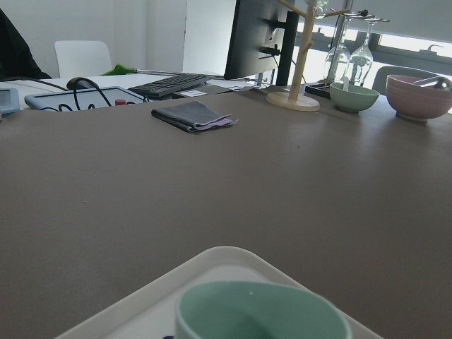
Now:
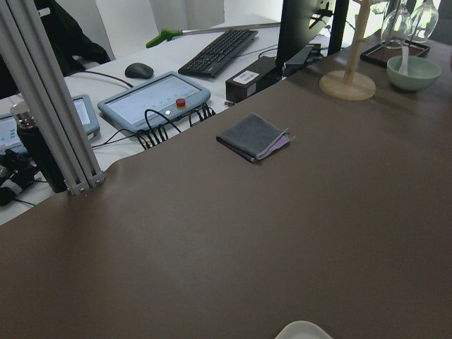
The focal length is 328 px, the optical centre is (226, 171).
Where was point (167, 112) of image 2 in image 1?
hidden
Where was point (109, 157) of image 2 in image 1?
hidden
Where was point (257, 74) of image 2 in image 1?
[205, 93]
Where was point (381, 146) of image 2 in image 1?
[327, 137]
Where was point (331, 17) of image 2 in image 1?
[279, 55]
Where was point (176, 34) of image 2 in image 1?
[130, 72]
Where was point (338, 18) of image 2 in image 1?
[285, 53]
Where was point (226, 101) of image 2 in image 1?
hidden
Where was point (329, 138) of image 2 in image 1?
[274, 127]
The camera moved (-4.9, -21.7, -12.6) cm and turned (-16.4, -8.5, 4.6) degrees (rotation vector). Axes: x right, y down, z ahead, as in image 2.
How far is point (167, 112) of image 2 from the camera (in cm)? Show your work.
Match in image 1: hidden, so can't triangulate
Depth ≈ 96.2 cm
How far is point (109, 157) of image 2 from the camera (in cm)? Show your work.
Match in image 1: hidden, so can't triangulate
Depth ≈ 85.8 cm
